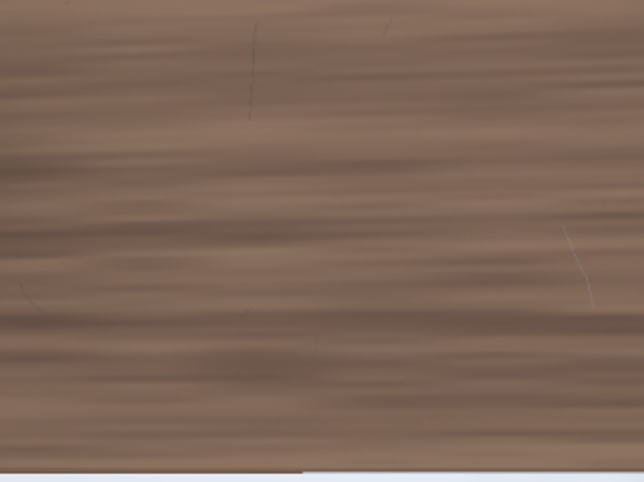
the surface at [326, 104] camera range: 0.218 m
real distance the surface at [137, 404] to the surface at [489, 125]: 0.075 m
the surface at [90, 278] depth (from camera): 0.225 m
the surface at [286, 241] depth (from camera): 0.221 m
